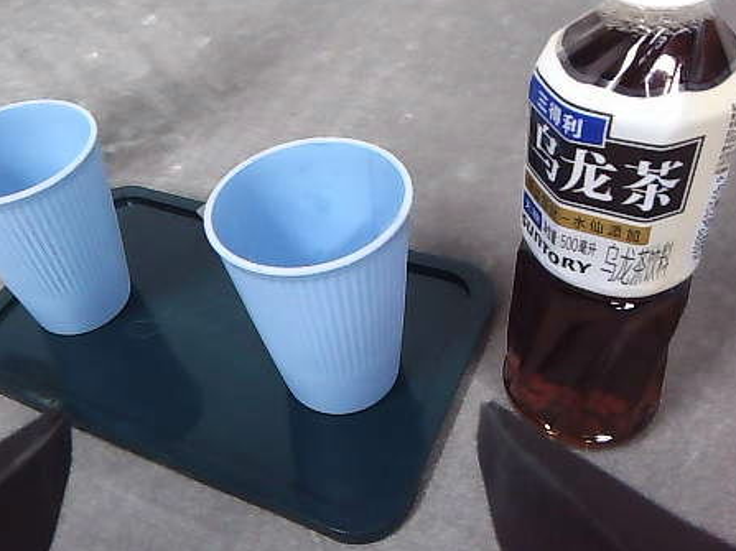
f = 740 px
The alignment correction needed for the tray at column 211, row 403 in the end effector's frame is 31 mm to the left and 128 mm down.
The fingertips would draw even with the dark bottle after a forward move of 108 mm.
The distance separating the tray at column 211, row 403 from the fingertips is 245 mm.
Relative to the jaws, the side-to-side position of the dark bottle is 100 mm to the right.
